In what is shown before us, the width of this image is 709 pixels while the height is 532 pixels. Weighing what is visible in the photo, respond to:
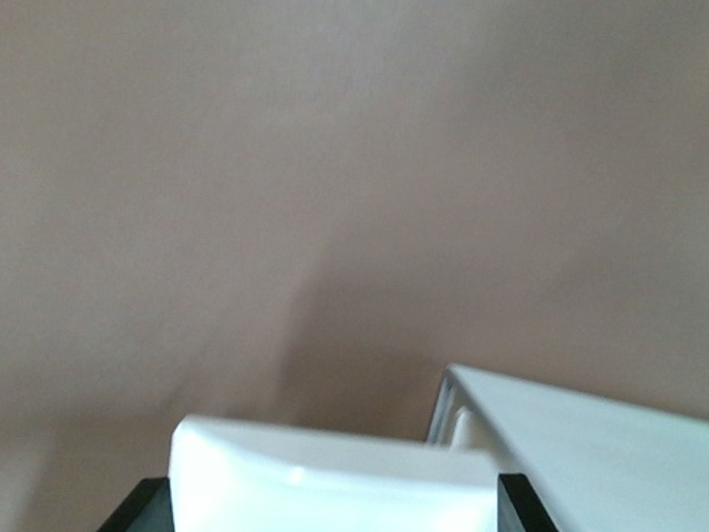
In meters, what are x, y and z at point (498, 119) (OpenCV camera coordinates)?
(0.125, -0.127, 0.481)

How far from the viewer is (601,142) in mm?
488

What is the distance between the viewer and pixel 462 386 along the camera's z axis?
44.2cm

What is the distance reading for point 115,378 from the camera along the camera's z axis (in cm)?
49.0

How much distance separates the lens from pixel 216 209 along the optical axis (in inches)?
18.81

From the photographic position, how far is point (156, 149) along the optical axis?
46.8cm

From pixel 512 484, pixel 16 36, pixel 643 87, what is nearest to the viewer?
pixel 512 484

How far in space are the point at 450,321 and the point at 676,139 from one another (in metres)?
0.262

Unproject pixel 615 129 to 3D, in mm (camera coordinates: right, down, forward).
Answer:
(232, -121, 487)

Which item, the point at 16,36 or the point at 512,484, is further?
the point at 16,36

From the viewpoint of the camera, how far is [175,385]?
0.494 meters

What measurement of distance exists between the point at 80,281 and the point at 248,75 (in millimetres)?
225

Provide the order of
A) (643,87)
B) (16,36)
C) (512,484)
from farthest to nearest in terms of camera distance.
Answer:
1. (643,87)
2. (16,36)
3. (512,484)

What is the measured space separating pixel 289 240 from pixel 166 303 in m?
0.120

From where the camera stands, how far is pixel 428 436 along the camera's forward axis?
0.507 meters

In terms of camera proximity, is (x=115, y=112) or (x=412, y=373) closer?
(x=115, y=112)

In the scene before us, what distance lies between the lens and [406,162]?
0.482 metres

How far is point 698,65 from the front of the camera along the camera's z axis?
1.588ft

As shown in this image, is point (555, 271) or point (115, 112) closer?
point (115, 112)

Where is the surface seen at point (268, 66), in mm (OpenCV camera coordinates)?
(-71, -165, 465)

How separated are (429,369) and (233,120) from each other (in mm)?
278

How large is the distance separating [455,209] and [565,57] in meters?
0.161
